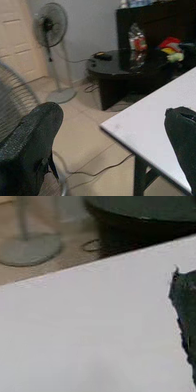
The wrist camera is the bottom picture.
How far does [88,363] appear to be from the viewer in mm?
327

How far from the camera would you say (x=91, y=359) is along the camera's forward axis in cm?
33.1

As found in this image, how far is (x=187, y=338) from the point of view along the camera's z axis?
10.4 cm

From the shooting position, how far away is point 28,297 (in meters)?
0.410

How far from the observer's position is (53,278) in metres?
0.433
